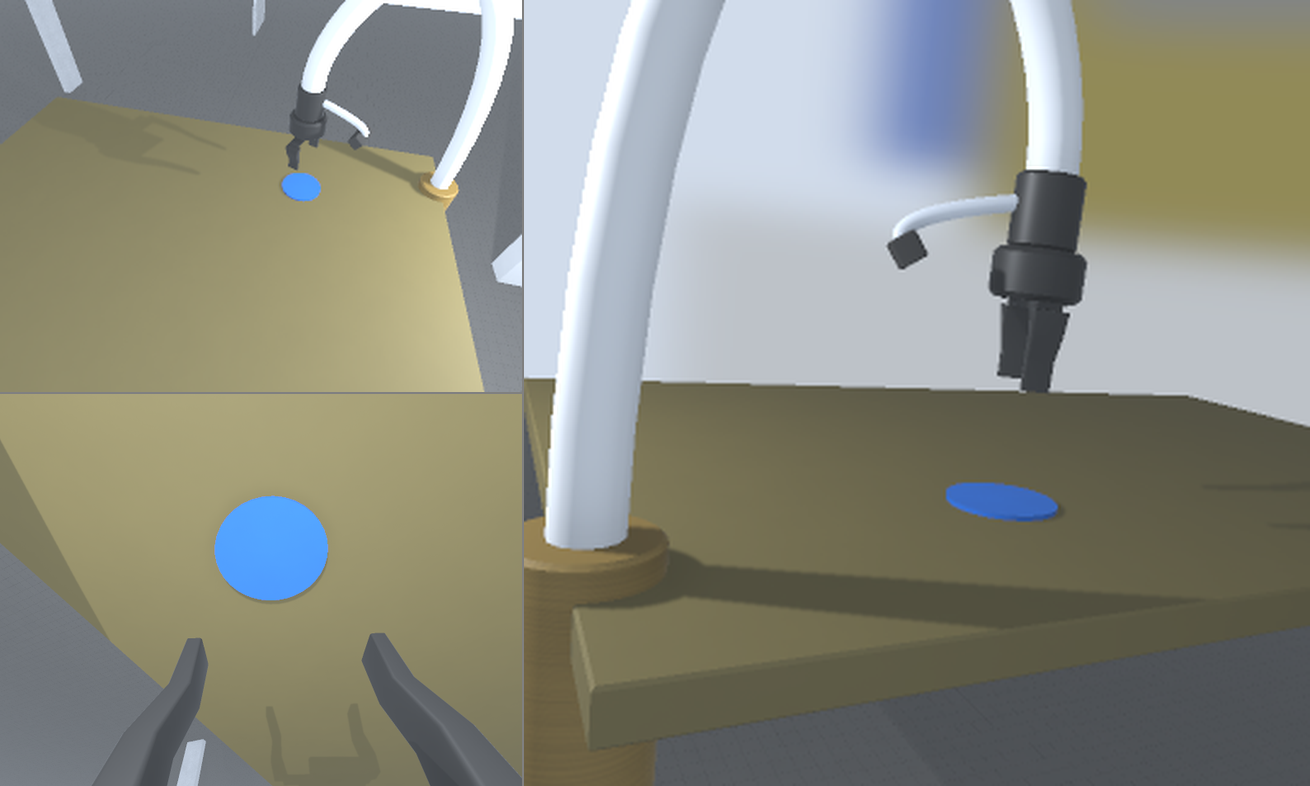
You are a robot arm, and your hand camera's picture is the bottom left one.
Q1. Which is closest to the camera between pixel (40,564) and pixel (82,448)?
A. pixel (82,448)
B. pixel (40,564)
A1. A

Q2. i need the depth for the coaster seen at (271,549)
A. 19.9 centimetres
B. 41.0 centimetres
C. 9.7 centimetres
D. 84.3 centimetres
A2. A

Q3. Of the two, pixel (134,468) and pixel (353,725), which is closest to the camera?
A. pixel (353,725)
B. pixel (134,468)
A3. B

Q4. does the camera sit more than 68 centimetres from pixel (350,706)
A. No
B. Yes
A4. A

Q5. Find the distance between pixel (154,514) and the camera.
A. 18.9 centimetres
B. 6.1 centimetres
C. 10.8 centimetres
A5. A

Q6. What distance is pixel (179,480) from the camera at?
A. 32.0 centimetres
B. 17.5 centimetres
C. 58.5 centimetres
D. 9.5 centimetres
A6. B

